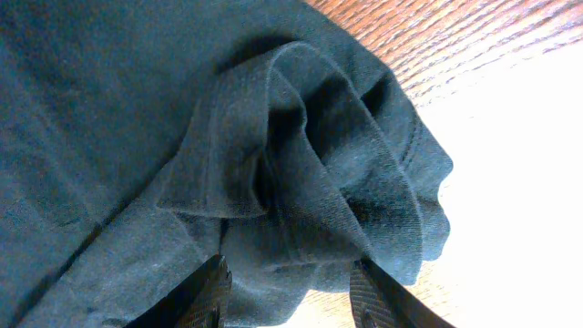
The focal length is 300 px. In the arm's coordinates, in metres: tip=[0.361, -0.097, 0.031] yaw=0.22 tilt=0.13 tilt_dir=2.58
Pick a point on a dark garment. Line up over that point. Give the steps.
Dark garment: pixel (215, 132)
Spot straight below the gripper: (288, 270)
Offset right in the picture ≈ -0.024 m
Offset up in the picture ≈ 0.042 m
Picture right, in the arm's axes = (cos(yaw), sin(yaw)) = (cos(0.22), sin(0.22)) = (0.976, 0.218)
Picture up, in the arm's axes = (-sin(yaw), cos(yaw)) = (-0.218, 0.976)
Move = offset right * picture right + offset up * picture up = -0.024 * (0.976, 0.218) + 0.042 * (-0.218, 0.976) = (-0.033, 0.036) m
New position = tip + move = (0.361, -0.097) + (-0.033, 0.036) = (0.328, -0.061) m
Distance to move = sqrt((-0.033)^2 + 0.036^2) = 0.049 m
Already lined up (within 0.02 m)? 0.049 >= 0.02, so no
